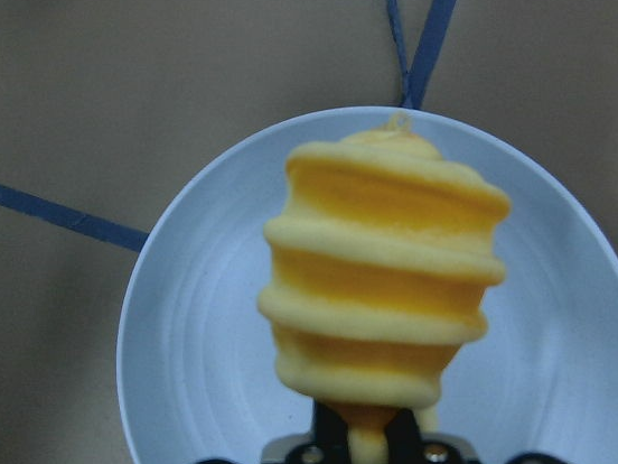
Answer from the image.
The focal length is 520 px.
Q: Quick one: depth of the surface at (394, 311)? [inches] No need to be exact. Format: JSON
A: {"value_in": 5}
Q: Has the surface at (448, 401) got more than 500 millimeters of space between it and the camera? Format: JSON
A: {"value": false}
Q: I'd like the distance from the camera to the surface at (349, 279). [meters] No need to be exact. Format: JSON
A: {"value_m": 0.12}
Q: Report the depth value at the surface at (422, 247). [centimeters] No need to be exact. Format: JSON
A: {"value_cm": 12}
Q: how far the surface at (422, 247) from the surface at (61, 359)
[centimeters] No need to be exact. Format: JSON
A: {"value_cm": 21}
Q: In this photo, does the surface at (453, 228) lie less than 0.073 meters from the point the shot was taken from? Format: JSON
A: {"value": false}
